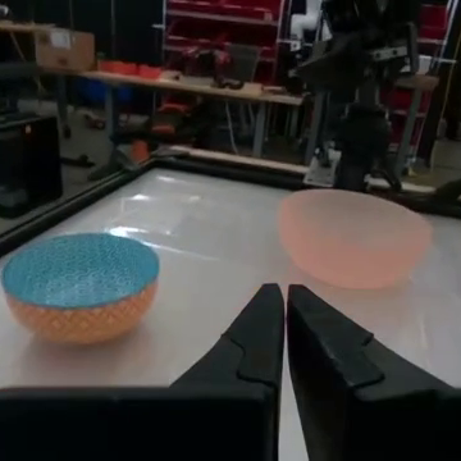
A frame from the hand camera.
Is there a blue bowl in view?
Yes.
